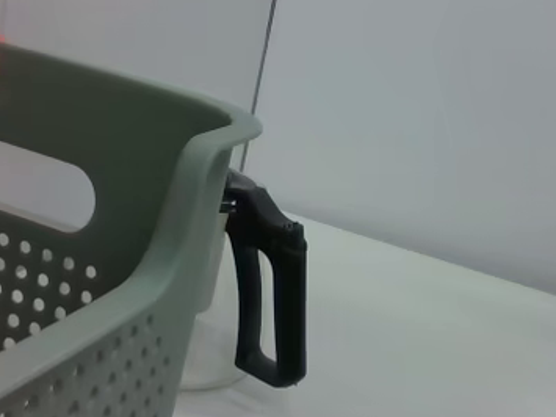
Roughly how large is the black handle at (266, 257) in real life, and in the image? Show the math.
Actual span ≈ 10.5 cm
Edges: (266, 190), (266, 381)
Apparent span = 381 - 190 = 191 px
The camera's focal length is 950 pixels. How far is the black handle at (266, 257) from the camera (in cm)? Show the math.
Distance from the camera = focal length × actual span / apparent span = 950 × 10.5 / 191 = 52.2 cm
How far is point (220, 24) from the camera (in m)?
0.823
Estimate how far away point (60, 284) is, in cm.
35.9
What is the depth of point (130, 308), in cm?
23.2
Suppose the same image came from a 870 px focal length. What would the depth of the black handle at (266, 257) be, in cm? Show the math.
Distance from the camera = focal length × actual span / apparent span = 870 × 10.5 / 191 = 47.8 cm
